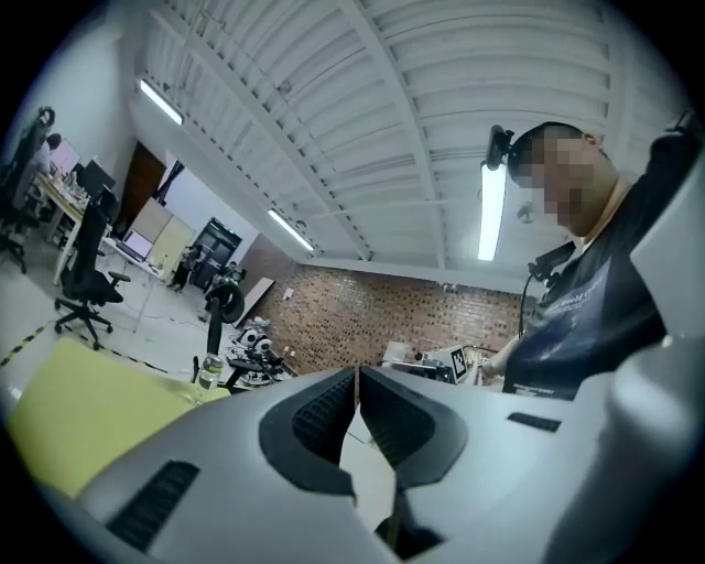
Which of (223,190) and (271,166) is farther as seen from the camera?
(223,190)

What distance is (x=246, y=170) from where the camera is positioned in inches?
94.29

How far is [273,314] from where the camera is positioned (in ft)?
13.486

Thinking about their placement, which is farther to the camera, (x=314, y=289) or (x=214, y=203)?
(x=214, y=203)

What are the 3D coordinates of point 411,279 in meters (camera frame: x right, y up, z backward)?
(0.959, 0.085, -2.768)

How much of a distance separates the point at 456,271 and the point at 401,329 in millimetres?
1283

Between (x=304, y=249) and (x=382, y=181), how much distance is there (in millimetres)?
3152

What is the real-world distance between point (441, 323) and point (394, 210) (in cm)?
172.2

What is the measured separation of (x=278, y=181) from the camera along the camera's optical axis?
2.442 metres

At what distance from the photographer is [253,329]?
3342mm

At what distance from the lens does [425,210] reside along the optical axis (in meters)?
1.971

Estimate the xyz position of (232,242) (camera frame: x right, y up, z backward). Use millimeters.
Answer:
(-5993, 2033, -6994)

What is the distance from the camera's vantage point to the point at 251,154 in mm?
2024

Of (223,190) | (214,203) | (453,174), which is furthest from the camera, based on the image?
(214,203)

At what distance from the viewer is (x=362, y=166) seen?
1.748 meters

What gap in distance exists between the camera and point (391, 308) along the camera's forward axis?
8.785 ft

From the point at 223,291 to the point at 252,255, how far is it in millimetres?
7980

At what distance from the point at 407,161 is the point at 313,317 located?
312.8 centimetres

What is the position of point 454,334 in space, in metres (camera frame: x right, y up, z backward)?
(1.345, -0.682, -2.026)

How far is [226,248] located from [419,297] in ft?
28.395

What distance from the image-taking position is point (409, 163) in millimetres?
1493

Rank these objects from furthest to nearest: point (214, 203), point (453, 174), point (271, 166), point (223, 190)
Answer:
point (214, 203) → point (223, 190) → point (271, 166) → point (453, 174)

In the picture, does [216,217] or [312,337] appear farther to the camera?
[216,217]
